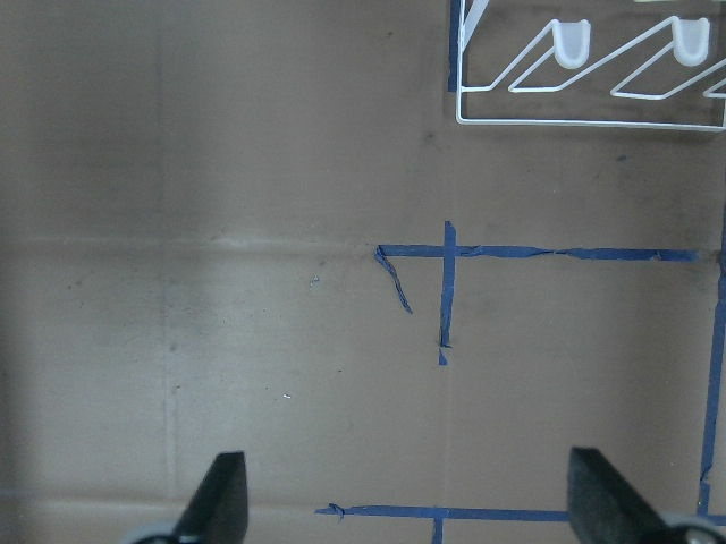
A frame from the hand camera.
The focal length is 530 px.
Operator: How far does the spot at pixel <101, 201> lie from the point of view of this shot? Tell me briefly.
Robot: The spot at pixel <101, 201> sits 46.5 centimetres from the camera.
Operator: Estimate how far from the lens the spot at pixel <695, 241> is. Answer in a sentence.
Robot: From the viewpoint of this photo, the spot at pixel <695, 241> is 45.5 centimetres away.
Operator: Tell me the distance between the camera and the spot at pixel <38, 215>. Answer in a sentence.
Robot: In this image, the depth of the spot at pixel <38, 215> is roughly 46.8 centimetres.
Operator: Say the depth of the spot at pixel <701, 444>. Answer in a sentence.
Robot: The distance from the camera to the spot at pixel <701, 444> is 47.2 centimetres.
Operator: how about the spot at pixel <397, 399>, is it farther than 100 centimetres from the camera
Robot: No
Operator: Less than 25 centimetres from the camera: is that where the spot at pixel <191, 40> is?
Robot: No
